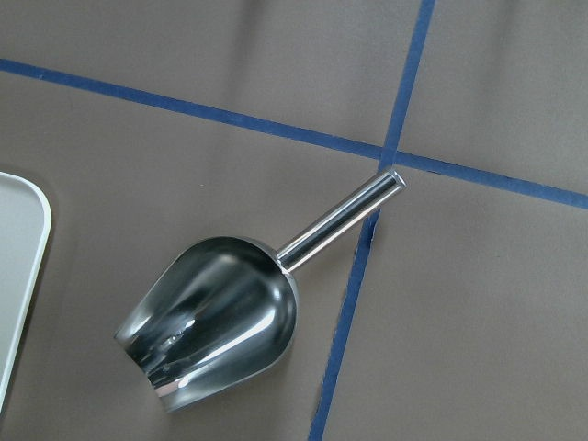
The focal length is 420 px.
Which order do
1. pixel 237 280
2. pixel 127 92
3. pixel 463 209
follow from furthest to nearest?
1. pixel 127 92
2. pixel 463 209
3. pixel 237 280

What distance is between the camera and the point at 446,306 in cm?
31.4

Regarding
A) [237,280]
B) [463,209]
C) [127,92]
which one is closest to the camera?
[237,280]

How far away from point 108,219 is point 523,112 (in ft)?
1.076

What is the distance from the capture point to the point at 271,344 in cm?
29.5

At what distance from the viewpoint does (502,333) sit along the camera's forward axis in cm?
31.0

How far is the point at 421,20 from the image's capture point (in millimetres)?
324

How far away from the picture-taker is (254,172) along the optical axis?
33.0cm

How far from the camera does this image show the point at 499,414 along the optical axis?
12.12 inches

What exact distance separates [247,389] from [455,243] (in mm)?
191

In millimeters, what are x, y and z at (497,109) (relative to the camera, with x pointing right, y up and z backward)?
(151, 82, -316)

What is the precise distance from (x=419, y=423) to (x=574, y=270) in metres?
0.159

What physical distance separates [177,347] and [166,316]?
24 mm

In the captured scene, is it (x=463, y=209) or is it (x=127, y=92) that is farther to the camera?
(x=127, y=92)

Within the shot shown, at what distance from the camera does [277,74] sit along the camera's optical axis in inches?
13.05

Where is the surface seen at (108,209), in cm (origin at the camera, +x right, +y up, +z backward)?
(-14.8, 0.8, -33.8)

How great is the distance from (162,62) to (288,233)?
0.170 meters

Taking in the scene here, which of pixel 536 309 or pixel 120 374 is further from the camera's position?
pixel 120 374

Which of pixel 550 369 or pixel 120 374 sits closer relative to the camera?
pixel 550 369

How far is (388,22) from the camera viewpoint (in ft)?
1.069

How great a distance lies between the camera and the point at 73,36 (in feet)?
1.138

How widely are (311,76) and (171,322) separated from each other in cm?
21.2

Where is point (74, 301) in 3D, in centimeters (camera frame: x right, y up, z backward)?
(-17.5, -6.6, -33.7)
